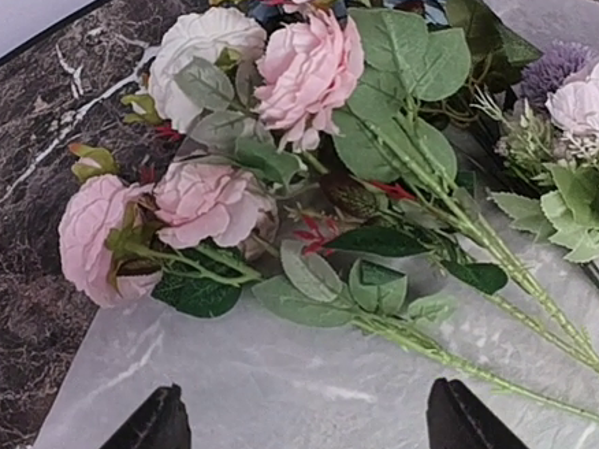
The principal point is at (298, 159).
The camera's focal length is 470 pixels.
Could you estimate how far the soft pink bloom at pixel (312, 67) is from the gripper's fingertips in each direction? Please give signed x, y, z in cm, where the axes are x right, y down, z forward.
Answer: (0.4, -9.4, 11.0)
